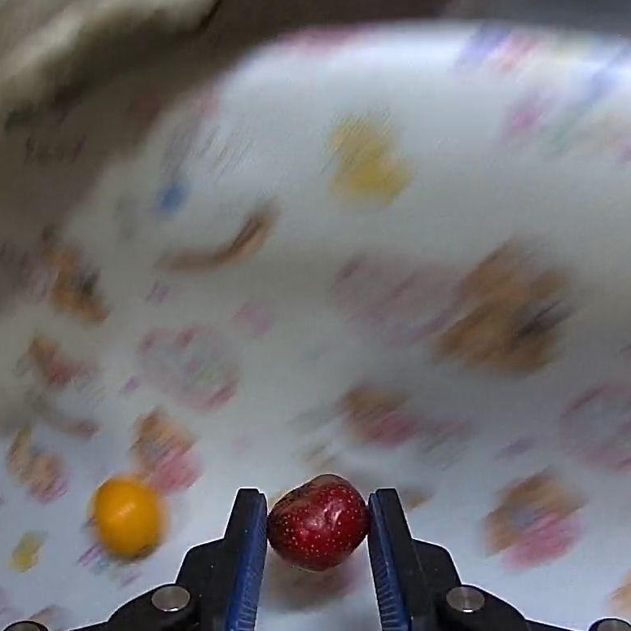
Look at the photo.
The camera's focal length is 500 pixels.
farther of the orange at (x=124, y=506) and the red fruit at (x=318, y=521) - the orange
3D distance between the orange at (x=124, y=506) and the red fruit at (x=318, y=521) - 0.078 meters
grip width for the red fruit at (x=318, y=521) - 0.024 meters
